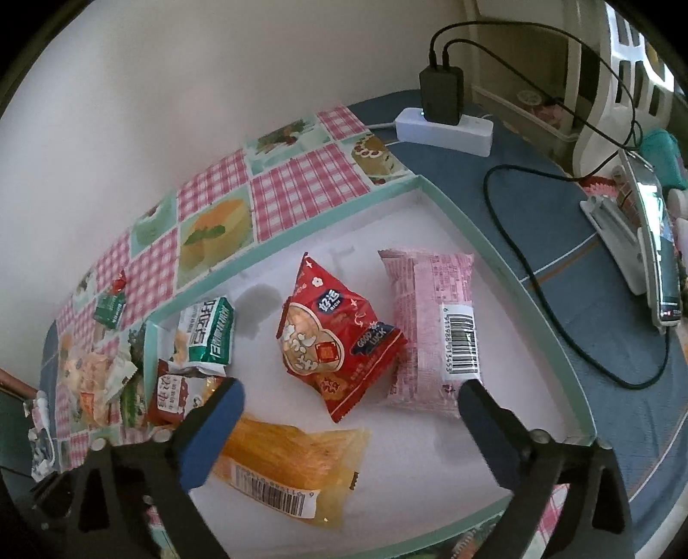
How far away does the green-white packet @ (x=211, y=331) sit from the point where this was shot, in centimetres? 18.2 cm.
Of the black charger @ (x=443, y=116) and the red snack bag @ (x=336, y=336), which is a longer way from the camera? The black charger.
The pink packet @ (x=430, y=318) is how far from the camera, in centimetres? 13.5 cm.
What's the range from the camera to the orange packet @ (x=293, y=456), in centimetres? 11.8 cm.
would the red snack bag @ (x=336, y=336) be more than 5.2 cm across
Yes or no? Yes.
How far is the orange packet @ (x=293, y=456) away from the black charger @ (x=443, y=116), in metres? 0.332 m.
